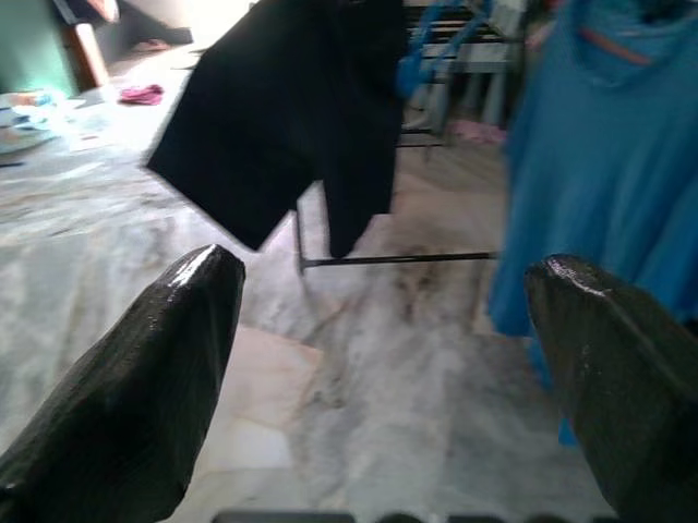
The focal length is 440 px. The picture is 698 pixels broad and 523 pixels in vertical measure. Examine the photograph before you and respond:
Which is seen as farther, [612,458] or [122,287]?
[122,287]

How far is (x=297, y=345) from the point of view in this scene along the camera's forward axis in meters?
1.012

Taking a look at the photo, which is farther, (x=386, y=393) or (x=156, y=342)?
(x=386, y=393)

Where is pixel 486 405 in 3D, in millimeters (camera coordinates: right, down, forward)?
(279, 292, 893)

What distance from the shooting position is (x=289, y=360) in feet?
3.221

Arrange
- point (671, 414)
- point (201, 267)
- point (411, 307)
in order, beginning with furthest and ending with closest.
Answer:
1. point (411, 307)
2. point (201, 267)
3. point (671, 414)

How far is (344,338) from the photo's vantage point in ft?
3.366

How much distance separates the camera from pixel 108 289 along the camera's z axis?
1130mm

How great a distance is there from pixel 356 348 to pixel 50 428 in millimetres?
966

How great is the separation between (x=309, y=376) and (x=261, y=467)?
0.670 feet

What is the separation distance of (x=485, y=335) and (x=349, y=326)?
0.318 meters

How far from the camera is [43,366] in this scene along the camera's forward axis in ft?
3.126

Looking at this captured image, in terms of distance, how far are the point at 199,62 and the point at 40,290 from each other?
3.282 ft

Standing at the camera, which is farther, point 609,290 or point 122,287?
point 122,287

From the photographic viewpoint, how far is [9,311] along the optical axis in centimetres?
107.1

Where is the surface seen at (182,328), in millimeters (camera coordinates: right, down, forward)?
(-26, 10, 69)

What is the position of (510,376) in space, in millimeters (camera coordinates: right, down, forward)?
(345, 245, 941)

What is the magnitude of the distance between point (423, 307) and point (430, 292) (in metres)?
0.058

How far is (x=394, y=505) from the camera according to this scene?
2.533ft

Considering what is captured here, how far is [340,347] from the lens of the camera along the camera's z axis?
39.66 inches

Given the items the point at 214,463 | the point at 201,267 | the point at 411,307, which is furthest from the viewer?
the point at 411,307

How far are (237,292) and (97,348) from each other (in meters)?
0.035

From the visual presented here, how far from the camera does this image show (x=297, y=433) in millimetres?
864
